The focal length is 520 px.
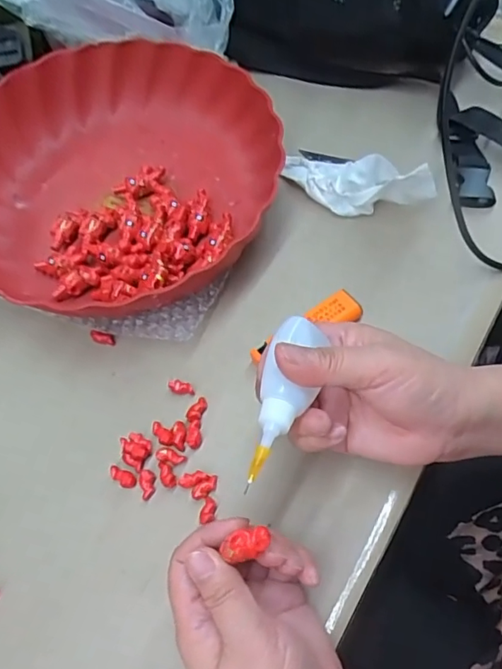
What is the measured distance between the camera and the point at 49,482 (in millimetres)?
342

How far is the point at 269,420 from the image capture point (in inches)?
9.71

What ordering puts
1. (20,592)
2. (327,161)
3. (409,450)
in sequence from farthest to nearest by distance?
(327,161) → (20,592) → (409,450)

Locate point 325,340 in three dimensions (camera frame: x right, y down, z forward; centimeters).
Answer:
(4.2, 0.6, 28.0)

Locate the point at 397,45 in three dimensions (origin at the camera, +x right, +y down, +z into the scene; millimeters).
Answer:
(132, -243, 474)

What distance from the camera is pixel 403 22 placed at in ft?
1.487

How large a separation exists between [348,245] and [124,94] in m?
0.242

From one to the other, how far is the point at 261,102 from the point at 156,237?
13.0 cm

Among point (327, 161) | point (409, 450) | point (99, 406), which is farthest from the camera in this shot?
point (327, 161)

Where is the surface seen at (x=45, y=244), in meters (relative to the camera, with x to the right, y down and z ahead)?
(-0.154, -0.063, 0.449)

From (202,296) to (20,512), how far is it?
182 millimetres

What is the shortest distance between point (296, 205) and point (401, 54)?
17.7cm

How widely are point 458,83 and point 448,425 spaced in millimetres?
350

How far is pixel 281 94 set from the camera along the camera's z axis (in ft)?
1.726

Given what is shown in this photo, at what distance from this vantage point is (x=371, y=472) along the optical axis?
300mm

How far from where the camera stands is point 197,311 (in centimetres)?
37.4

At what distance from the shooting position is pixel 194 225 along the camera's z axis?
41.7cm

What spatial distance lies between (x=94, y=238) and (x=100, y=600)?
26.1 cm

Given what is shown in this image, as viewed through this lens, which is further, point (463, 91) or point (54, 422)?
point (463, 91)

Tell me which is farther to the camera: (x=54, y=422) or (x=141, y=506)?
(x=54, y=422)

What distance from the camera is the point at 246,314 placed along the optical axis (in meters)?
0.381

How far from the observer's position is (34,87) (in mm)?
480

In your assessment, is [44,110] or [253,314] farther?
[44,110]
